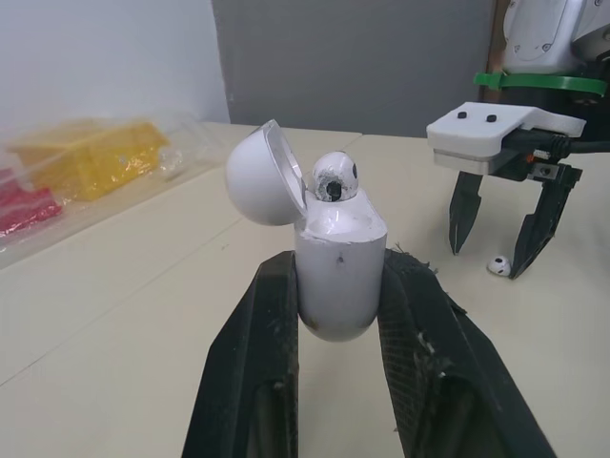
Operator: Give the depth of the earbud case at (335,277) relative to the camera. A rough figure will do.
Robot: I'd say 8 cm.
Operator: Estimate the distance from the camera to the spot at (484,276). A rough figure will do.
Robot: Around 28 cm.
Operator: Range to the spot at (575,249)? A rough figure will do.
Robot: The camera is 30 cm from the spot at (575,249).
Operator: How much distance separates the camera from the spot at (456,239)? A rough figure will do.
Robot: About 30 cm.
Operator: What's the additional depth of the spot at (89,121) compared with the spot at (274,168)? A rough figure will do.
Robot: by 51 cm
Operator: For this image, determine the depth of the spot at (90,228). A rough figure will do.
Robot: Approximately 42 cm.
